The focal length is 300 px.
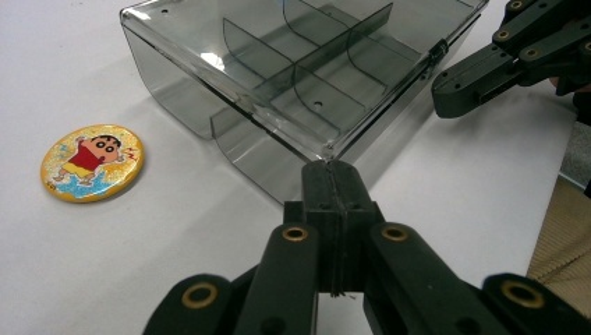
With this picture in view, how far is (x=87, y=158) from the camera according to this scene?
141 millimetres

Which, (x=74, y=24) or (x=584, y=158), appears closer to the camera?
(x=74, y=24)

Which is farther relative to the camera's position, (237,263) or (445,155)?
(445,155)

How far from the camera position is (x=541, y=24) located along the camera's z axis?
160 millimetres

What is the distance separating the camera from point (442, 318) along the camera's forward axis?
47 mm

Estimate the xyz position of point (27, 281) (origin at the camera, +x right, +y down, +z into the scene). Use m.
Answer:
(-0.102, 0.043, 0.114)

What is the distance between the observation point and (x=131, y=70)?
0.618 feet

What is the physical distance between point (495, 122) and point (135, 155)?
22.3 cm

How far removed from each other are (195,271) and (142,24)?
113 mm

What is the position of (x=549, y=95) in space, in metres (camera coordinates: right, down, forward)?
(0.196, -0.056, 0.231)

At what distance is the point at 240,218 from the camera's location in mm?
141

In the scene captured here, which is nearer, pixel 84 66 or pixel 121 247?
pixel 121 247

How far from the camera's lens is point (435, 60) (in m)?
0.16

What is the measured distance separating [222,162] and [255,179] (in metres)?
0.02

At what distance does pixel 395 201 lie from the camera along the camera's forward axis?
0.16m

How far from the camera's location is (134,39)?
0.14 m

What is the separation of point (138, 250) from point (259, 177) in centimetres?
6.1

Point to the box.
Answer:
(268, 78)
